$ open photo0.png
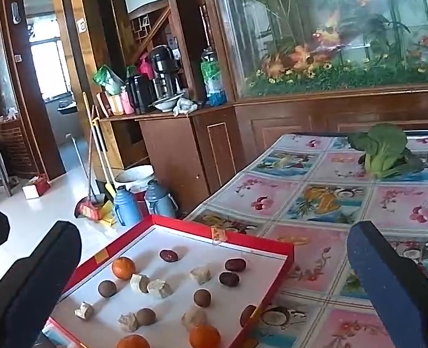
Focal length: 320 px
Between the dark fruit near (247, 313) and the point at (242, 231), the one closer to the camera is the dark fruit near (247, 313).
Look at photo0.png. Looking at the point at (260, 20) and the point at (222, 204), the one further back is the point at (260, 20).
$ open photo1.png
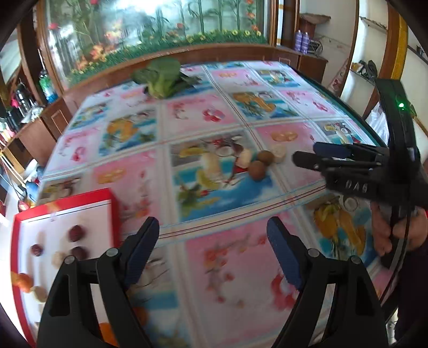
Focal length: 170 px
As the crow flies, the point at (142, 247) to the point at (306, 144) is 27 cm.
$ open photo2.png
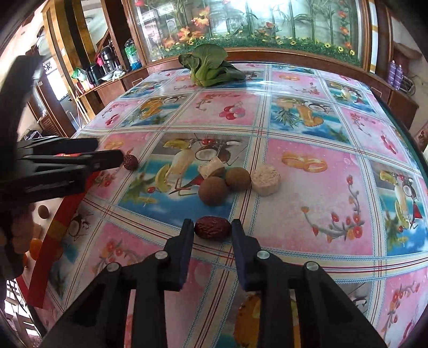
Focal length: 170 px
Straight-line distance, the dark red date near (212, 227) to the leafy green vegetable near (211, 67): 32 cm.
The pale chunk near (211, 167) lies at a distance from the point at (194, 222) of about 5 cm.
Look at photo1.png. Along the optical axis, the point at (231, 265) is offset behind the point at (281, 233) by 6 cm.
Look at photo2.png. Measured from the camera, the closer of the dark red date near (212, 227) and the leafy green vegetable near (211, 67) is the dark red date.
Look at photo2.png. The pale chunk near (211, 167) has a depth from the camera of 15 cm.
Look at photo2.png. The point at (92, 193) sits 18 cm from the camera.
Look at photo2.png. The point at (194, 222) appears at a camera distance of 14 cm.
